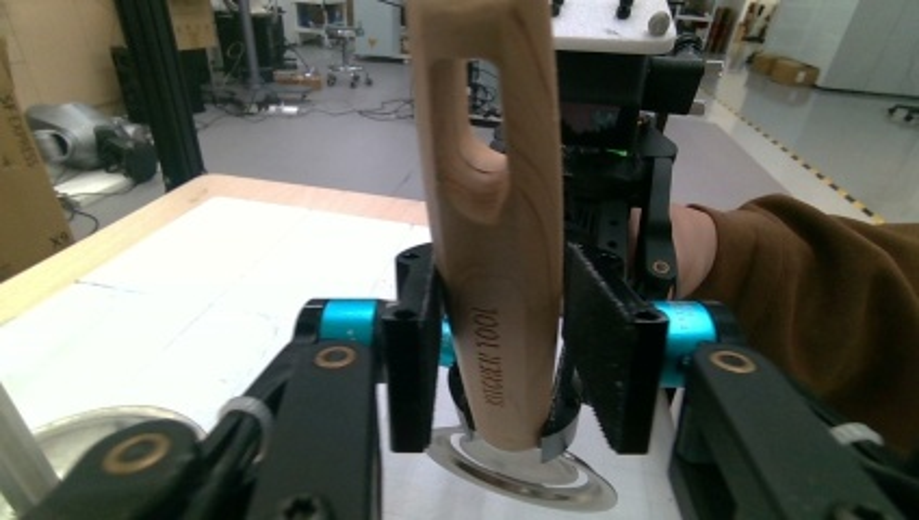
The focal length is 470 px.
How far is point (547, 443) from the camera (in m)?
0.133
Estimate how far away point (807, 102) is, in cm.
418.0
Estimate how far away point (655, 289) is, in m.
0.156
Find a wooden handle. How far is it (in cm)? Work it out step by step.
Pixel: (493, 191)
Endpoints: (432, 228), (559, 217)
Size in the image = √((559 − 432)² + (228 − 217)²) = 127 px
Physical size ≈ 2.3 cm
Distance from the camera = focal length × physical size / size in the image = 470 × 2.3 / 127 = 8.5 cm
